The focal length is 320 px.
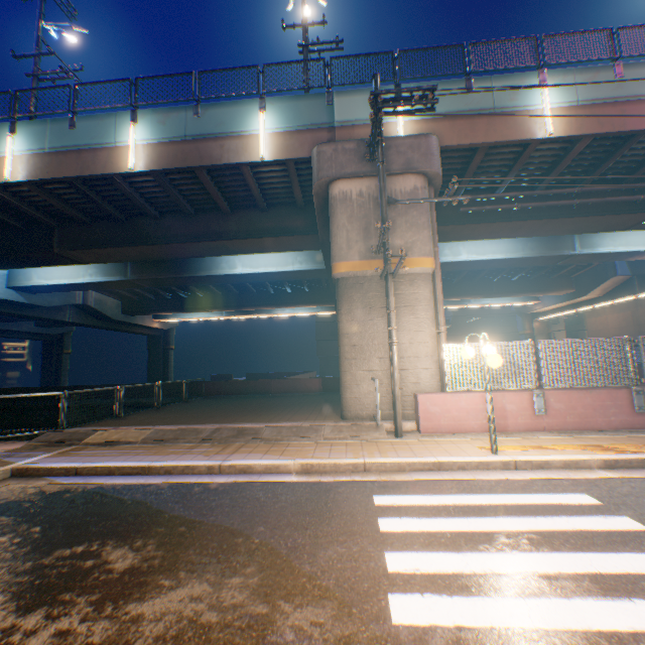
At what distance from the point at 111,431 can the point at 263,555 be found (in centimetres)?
768

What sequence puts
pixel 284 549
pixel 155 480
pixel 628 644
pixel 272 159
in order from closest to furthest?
pixel 628 644 → pixel 284 549 → pixel 155 480 → pixel 272 159

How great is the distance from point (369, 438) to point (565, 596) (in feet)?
17.1

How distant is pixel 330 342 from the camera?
52000 millimetres

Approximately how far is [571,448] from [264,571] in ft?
21.1

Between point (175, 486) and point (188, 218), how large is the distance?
13135 millimetres

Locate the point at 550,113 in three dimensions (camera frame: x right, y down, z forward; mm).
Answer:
(7946, -7280, 11227)

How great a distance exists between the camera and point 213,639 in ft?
8.18

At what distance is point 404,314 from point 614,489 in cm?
610

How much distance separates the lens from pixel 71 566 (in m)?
3.50

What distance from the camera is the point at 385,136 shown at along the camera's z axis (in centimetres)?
1159

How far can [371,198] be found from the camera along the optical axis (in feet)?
34.6

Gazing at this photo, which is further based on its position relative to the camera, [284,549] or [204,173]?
[204,173]

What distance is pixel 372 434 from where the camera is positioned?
8.09 metres

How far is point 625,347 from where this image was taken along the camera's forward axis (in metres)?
8.05

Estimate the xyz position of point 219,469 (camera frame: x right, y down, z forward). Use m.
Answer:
(-2.03, 2.88, 6.34)

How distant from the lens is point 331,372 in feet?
183

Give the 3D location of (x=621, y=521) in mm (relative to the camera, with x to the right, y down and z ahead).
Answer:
(3724, 2481, 4020)

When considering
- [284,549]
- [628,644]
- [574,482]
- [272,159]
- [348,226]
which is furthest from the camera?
[272,159]

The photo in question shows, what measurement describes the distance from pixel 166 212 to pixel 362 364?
12361 mm

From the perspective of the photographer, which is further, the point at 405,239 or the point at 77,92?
the point at 77,92

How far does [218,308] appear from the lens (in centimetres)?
3266
